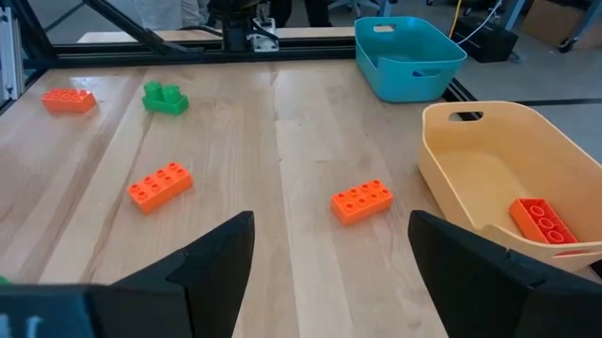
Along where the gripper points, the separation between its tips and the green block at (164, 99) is 37.1 centimeters.
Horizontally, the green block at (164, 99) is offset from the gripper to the left.
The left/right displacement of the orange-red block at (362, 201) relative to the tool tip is 5.4 centimeters right.
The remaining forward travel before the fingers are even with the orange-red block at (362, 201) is 20.1 centimeters.
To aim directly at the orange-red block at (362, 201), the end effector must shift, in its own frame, down.
